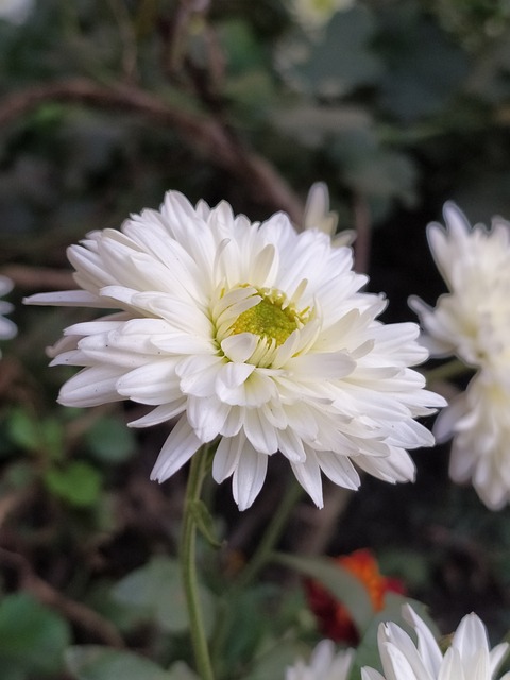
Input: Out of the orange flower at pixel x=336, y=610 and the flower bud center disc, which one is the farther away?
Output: The orange flower is the farther one.
